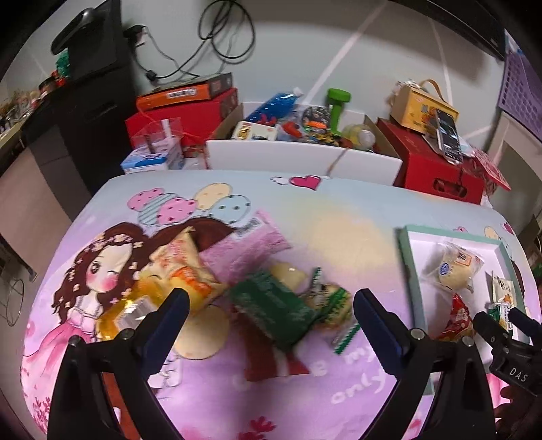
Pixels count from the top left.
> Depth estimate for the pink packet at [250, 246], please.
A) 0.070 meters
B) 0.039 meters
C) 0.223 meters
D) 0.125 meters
C)
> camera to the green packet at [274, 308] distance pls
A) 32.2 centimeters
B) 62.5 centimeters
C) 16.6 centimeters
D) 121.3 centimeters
C)
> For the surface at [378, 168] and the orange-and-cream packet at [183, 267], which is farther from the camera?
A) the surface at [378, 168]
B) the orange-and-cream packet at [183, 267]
A)
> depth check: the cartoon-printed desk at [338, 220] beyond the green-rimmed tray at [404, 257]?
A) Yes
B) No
A)
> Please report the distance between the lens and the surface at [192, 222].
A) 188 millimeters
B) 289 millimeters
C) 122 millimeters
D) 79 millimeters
B)
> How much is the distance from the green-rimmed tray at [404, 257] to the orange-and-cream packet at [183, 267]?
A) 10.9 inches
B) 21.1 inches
A)
